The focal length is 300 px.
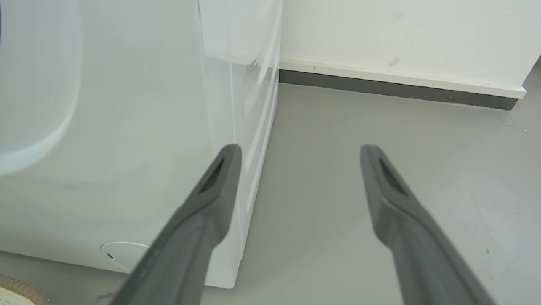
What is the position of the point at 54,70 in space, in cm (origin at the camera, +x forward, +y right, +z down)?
(22.9, -15.9, -6.1)

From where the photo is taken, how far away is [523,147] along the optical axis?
726mm

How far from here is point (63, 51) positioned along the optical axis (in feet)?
0.705

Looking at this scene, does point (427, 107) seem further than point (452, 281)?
Yes

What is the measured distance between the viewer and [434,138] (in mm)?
739

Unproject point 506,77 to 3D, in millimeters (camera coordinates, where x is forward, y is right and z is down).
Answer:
(764, 649, -206)

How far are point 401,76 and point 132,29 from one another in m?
0.772

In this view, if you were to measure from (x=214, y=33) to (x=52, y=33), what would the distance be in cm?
11.1

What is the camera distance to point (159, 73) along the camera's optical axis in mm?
193

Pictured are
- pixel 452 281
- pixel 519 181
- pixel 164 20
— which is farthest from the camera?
pixel 519 181

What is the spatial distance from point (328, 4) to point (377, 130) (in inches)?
13.29

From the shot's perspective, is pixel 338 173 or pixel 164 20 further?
pixel 338 173

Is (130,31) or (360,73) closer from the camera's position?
(130,31)

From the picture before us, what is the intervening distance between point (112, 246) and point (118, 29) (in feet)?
1.013

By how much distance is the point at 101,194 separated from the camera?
1.014 ft

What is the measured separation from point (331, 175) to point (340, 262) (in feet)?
0.630

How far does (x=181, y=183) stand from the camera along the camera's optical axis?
0.905 feet

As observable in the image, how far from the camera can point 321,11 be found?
731mm

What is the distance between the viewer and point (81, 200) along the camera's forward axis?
1.062ft

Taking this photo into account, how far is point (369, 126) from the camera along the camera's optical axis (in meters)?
0.765

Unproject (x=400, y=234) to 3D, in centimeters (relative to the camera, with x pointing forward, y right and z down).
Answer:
(7.7, 3.4, 2.1)

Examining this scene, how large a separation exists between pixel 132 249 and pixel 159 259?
37.0 cm

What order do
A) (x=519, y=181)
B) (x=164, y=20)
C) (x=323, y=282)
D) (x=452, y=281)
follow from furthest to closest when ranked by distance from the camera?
(x=519, y=181)
(x=323, y=282)
(x=164, y=20)
(x=452, y=281)
